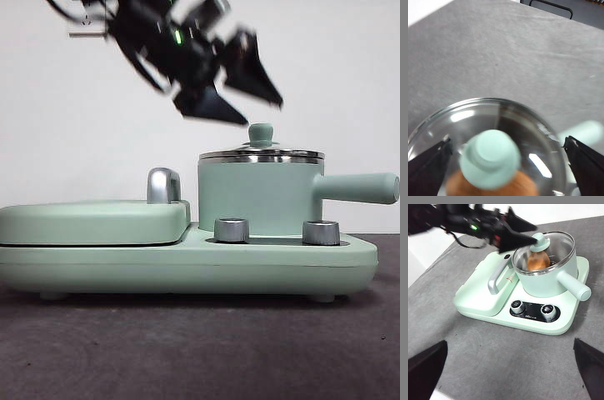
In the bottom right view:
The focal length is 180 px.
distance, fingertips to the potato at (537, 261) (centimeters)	36
